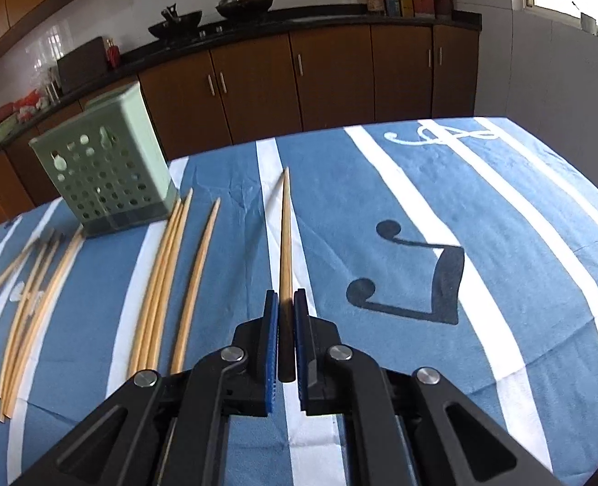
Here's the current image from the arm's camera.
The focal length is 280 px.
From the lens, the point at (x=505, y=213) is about 23.4 centimetres away.
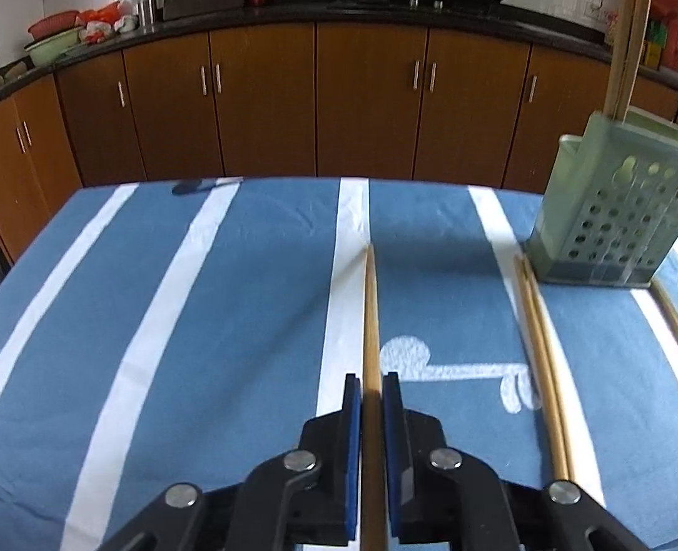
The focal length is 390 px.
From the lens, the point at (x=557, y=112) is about 121.8 centimetres away.
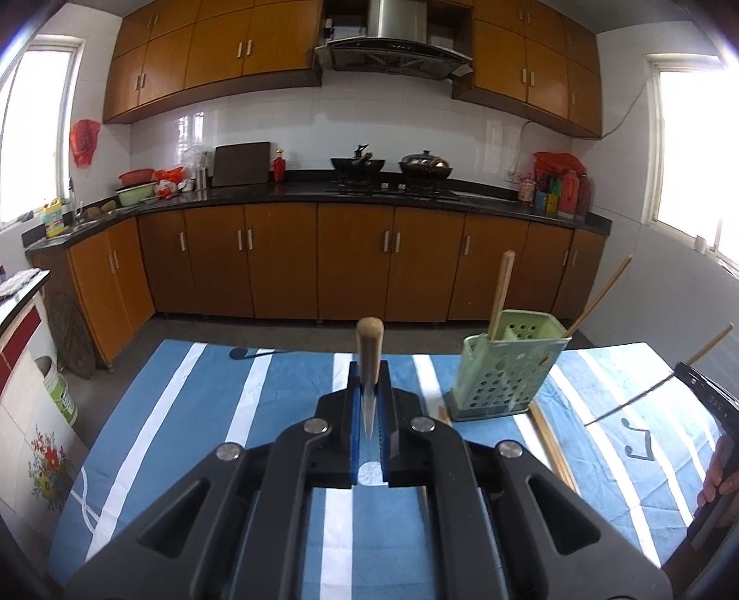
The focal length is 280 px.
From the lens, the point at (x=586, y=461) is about 26.3 centimetres away.
